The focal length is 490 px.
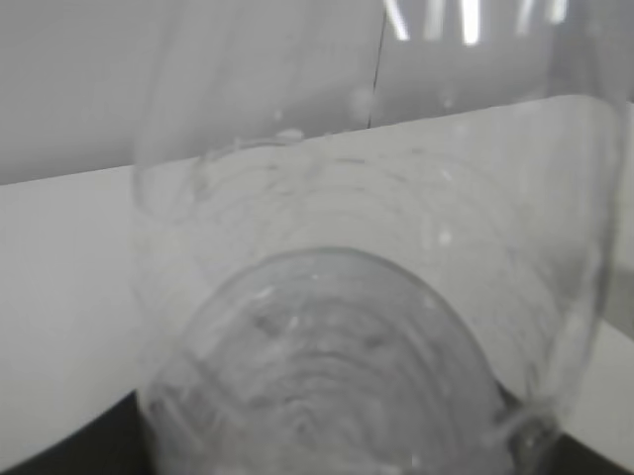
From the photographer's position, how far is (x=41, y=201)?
339 millimetres

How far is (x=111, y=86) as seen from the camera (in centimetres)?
38.5

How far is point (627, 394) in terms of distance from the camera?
237 millimetres

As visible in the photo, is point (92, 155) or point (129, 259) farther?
point (92, 155)

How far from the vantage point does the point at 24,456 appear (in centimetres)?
18.5

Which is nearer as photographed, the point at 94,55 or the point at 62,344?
the point at 62,344

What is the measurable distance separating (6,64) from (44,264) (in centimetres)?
15.5

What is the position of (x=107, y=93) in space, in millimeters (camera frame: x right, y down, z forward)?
(-165, -100, 386)

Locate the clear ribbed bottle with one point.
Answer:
(327, 337)

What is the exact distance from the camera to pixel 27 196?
1.123ft

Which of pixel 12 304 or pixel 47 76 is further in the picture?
pixel 47 76

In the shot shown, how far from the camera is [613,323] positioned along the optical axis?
28.0 cm

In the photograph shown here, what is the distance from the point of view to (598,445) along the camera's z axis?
0.211m

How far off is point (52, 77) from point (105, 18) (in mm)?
58

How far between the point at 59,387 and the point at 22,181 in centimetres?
23.2

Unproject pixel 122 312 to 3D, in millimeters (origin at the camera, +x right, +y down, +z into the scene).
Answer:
(-102, 48, 256)

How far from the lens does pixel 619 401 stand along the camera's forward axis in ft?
0.764
